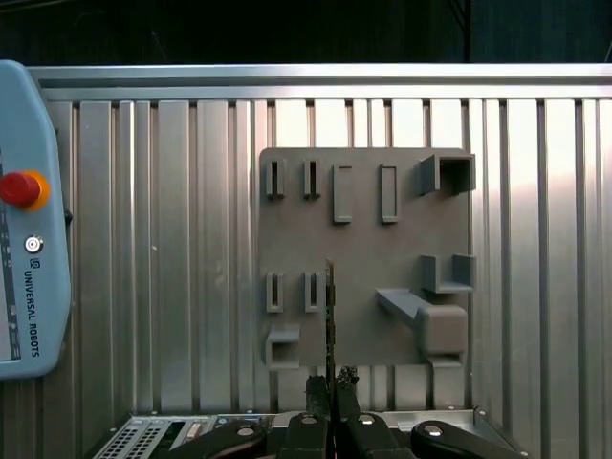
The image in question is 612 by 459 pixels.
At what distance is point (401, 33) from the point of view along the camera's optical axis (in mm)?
1219

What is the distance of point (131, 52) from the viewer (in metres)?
1.215

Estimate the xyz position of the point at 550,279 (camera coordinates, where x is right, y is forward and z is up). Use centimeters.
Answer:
(25.2, 38.5, -4.6)

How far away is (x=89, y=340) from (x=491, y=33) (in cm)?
141.1

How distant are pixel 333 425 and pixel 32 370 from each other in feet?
1.128

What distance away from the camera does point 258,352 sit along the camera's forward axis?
14.96 inches

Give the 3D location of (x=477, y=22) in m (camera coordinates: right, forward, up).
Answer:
(0.567, 1.227, 0.695)

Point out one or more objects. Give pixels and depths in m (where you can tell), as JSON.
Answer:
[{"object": "teach pendant", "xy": [30, 220], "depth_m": 0.343}, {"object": "ram", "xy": [331, 311]}, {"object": "holder plate", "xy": [367, 234], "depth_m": 0.377}]

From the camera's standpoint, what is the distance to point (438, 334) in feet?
0.784

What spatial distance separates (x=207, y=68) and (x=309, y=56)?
3.057 ft

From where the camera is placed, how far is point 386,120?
38.9cm

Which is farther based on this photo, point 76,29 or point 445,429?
point 76,29

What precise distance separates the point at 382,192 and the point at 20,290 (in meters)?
0.350

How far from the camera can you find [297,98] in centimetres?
38.4

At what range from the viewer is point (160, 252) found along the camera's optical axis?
38.0 centimetres

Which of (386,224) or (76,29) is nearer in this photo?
(386,224)

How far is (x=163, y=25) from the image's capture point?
121.9cm

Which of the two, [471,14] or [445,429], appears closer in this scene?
[445,429]
